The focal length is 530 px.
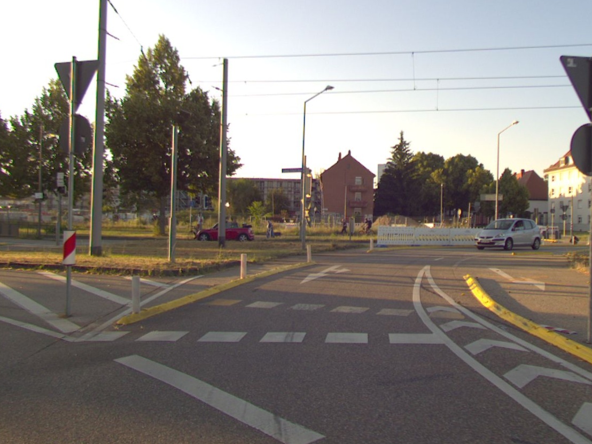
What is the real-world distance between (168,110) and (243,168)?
7.94 meters

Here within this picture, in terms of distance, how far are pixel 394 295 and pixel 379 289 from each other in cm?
66

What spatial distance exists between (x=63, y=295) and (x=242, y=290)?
10.9 feet

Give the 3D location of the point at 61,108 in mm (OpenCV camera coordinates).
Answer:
(-19185, -9136, 45340)

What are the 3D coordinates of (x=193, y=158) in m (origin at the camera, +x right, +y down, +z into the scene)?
(-7.94, -4.80, 42.33)

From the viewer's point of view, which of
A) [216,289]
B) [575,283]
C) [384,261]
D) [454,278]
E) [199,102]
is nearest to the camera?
[216,289]

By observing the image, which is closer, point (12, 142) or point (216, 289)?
point (216, 289)

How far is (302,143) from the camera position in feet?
122

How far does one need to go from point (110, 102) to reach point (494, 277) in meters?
36.1

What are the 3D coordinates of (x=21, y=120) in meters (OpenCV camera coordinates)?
(-21.85, -7.91, 44.42)

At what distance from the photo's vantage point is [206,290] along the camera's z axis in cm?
1069

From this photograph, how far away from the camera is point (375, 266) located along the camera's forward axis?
16501mm

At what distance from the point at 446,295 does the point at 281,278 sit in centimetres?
445

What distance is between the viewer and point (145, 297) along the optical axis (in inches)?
393

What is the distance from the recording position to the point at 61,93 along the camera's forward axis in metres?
46.3

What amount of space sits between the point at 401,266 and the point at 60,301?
32.4 ft

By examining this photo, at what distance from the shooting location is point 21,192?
4763 cm

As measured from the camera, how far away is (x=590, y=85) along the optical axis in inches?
229

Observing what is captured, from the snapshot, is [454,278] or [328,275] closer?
[454,278]

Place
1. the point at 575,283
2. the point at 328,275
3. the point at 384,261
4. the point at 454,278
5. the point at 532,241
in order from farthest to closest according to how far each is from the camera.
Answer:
1. the point at 532,241
2. the point at 384,261
3. the point at 328,275
4. the point at 454,278
5. the point at 575,283

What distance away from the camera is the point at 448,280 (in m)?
12.0

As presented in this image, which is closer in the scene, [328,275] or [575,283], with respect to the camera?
[575,283]

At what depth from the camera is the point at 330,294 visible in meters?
9.85
